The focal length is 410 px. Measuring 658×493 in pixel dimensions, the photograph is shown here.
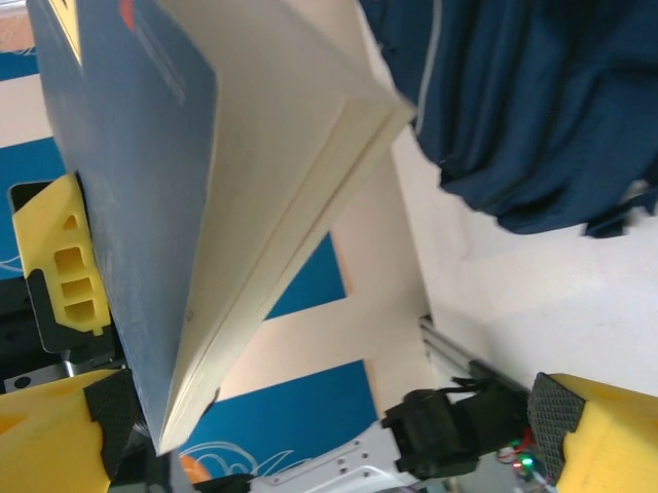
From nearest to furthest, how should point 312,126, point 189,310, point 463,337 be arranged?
1. point 312,126
2. point 189,310
3. point 463,337

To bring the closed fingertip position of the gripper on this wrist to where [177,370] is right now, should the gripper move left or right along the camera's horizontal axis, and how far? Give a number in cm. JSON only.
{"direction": "left", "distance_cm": 3.4}

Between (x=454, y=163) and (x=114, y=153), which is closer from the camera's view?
(x=114, y=153)

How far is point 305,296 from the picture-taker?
29.36 inches

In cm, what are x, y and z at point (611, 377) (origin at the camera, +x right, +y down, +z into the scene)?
(21.8, 10.0, 30.6)

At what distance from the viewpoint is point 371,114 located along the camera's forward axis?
4.0cm

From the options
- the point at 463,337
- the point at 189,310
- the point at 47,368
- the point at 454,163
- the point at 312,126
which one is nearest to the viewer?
the point at 312,126

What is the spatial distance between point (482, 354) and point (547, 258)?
23.4 cm

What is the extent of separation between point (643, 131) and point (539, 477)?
0.411 m

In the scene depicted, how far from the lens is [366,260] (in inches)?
29.64

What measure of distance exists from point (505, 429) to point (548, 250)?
8.68 inches

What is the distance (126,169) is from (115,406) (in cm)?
5.2

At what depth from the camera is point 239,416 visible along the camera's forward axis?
29.18 inches

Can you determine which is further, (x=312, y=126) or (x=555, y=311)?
(x=555, y=311)

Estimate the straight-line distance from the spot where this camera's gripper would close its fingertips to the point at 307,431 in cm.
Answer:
72.8

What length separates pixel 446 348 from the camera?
662 mm

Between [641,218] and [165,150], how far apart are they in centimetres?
28.0

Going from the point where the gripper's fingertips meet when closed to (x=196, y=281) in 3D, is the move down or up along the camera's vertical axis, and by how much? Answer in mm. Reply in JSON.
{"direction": "up", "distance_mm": 28}

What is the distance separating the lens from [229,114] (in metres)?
0.049

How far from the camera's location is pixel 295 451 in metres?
0.750

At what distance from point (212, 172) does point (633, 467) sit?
8.0 cm

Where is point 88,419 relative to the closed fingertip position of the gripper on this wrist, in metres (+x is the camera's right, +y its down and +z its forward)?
(-0.047, 0.000, -0.017)

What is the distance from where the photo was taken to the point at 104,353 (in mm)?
176

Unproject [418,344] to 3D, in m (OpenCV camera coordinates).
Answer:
(0.177, 0.189, 0.778)

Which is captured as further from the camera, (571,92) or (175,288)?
(571,92)

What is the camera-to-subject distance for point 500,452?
473 mm

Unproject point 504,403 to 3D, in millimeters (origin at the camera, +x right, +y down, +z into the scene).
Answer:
(199, 176, 451)
